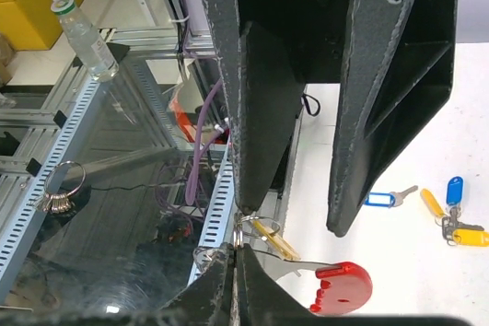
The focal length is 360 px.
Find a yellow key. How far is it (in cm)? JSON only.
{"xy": [427, 196], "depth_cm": 51.8}
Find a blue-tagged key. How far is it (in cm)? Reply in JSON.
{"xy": [456, 183], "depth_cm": 51.0}
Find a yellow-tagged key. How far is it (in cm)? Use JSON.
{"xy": [466, 238], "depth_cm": 47.8}
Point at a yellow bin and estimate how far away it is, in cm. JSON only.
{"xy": [16, 10], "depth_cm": 203.5}
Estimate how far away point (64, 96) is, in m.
0.802
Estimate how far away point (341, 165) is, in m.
0.121
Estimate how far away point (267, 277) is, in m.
0.105
